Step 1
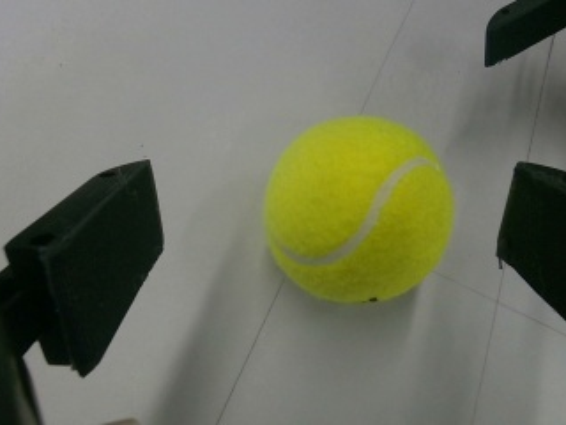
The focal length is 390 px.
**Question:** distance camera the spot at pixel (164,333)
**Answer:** 0.145 m

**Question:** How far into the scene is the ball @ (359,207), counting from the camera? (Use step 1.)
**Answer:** 0.107 m

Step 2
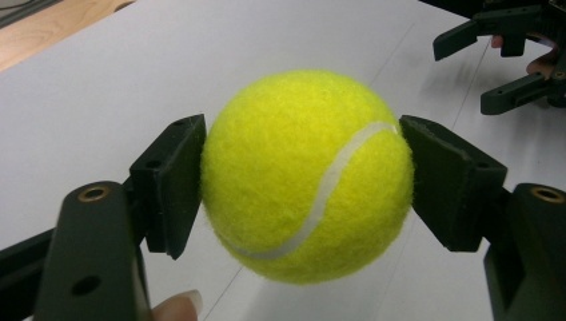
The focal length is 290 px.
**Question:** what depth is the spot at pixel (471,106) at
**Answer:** 0.312 m

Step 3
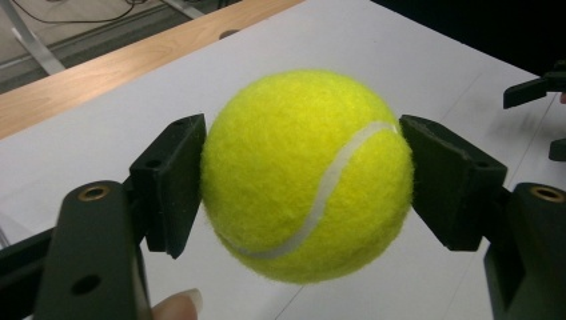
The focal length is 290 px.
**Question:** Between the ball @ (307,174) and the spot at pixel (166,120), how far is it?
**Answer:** 0.275 m

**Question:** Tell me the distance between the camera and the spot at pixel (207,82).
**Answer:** 0.358 m

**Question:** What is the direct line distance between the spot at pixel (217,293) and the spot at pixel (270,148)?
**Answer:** 0.172 m

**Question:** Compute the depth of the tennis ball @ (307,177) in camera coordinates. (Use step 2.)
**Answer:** 0.077 m

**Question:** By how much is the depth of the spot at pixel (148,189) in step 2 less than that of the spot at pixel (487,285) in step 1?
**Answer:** 0.095 m

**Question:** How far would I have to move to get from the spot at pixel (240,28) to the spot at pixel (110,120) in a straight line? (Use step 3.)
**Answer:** 0.278 m

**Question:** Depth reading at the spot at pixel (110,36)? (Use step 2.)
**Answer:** 0.322 m

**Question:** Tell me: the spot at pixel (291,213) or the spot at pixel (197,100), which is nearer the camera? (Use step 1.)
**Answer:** the spot at pixel (291,213)

